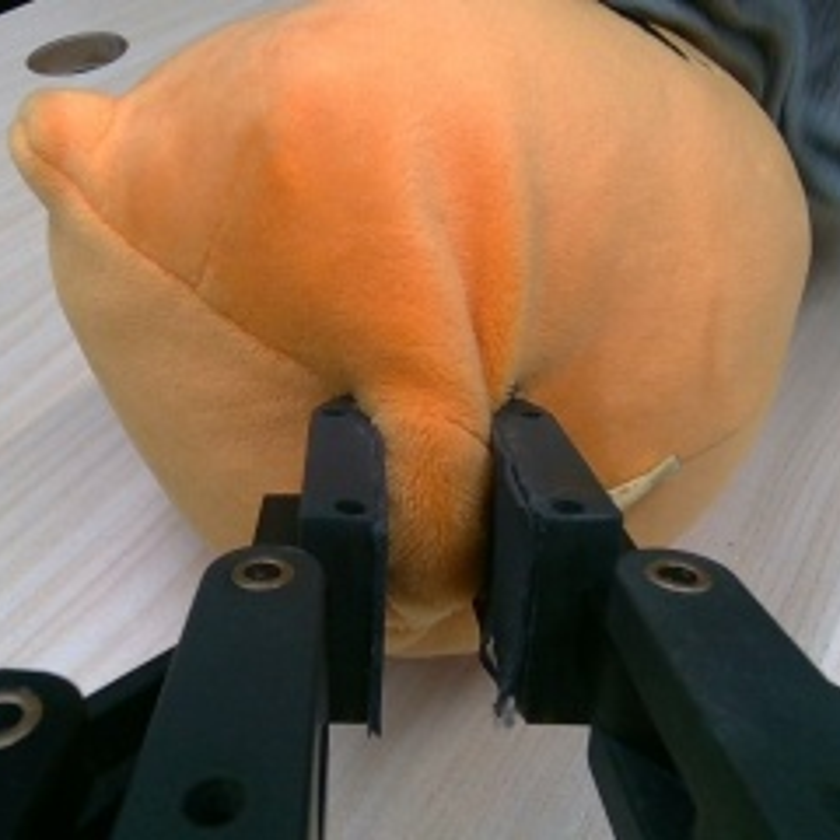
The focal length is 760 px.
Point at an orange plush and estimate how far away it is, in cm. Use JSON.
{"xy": [428, 204], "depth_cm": 9.1}
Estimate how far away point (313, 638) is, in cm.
6.3
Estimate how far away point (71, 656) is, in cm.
16.0
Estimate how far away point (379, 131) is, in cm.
8.4
